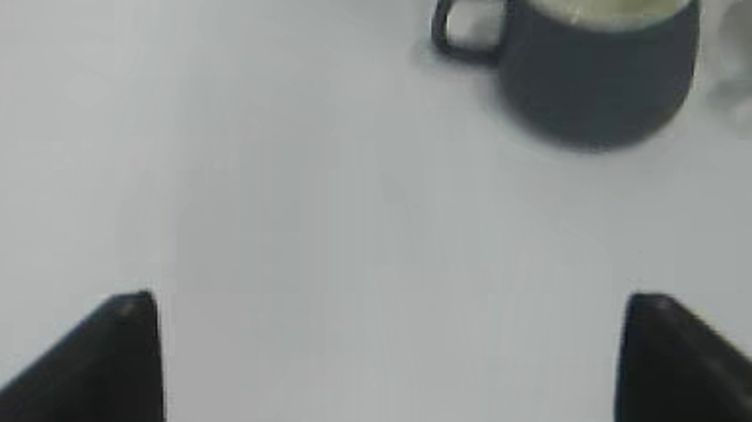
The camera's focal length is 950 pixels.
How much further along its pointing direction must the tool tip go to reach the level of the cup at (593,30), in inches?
10.8 in
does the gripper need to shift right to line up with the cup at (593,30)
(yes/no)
yes
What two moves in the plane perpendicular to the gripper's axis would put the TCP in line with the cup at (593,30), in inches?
right 3.5 in and down 1.5 in
